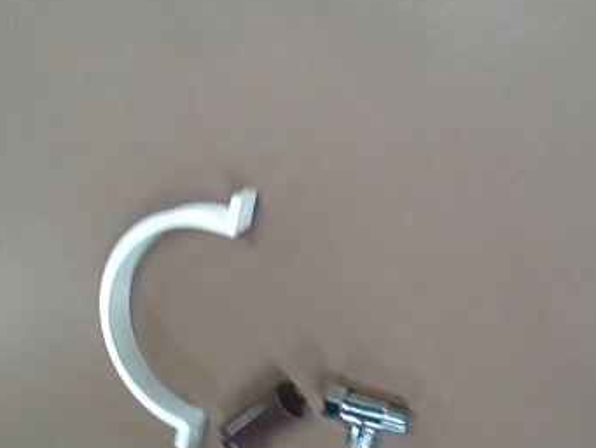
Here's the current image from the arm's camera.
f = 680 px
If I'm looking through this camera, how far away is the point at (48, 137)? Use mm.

Estimated at 530 mm.

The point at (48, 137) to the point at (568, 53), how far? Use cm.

Around 36.7 cm, point to point.

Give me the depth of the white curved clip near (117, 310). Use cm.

51.9 cm from the camera.

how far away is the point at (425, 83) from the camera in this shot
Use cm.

42.1 cm from the camera.

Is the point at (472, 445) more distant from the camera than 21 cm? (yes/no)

yes

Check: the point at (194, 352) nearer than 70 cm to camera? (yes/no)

yes

